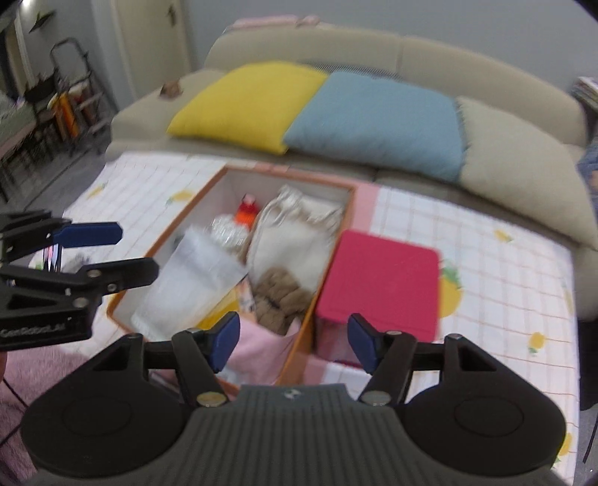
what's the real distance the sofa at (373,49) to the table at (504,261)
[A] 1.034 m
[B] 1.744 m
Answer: [A] 1.034 m
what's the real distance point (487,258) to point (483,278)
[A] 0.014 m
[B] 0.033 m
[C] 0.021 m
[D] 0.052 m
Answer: [D] 0.052 m
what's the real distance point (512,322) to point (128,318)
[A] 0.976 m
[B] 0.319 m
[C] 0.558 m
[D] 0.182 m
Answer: [C] 0.558 m
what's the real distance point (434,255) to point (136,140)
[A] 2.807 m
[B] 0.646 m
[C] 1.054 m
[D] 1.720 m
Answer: [C] 1.054 m
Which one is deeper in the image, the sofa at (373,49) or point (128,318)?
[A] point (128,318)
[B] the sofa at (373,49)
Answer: [B] the sofa at (373,49)
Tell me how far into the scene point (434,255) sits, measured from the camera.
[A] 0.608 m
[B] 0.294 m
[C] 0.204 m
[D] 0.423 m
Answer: [B] 0.294 m
